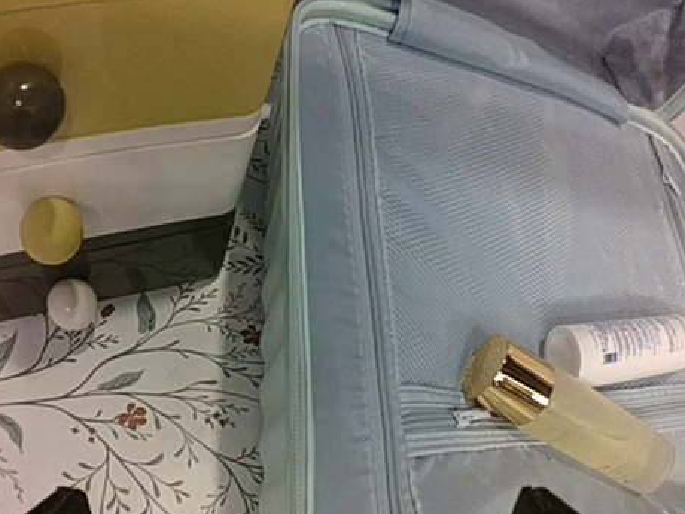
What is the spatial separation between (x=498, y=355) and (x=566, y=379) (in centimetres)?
4.8

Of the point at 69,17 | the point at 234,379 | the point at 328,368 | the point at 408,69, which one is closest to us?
the point at 69,17

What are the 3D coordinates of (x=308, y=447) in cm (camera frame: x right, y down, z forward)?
(-1.2, 7.0, 17.7)

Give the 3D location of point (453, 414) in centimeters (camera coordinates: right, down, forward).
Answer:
(5.9, 8.2, 25.2)

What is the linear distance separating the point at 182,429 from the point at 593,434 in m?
0.241

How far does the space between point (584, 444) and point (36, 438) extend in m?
0.317

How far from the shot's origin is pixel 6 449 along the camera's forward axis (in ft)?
0.734

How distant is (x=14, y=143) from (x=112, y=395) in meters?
0.174

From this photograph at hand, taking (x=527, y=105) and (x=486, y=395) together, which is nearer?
(x=486, y=395)

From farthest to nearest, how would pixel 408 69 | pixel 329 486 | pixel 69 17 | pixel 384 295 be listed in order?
pixel 408 69 → pixel 384 295 → pixel 329 486 → pixel 69 17

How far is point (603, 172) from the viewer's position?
397 millimetres

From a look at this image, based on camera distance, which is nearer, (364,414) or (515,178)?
(364,414)

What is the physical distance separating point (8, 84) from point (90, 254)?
0.408 feet

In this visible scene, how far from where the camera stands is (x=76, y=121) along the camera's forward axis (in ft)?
0.537

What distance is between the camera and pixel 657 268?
1.245 feet

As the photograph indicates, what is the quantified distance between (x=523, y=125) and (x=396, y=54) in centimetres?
11.5

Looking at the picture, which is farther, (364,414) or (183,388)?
(183,388)

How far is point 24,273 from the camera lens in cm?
22.5

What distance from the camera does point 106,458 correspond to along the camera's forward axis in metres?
0.243

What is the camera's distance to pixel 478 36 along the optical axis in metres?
0.360

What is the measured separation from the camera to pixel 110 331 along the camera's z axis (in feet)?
0.925

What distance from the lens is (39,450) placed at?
231 millimetres

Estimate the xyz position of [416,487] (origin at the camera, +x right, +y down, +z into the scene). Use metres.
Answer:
(0.034, 0.101, 0.206)
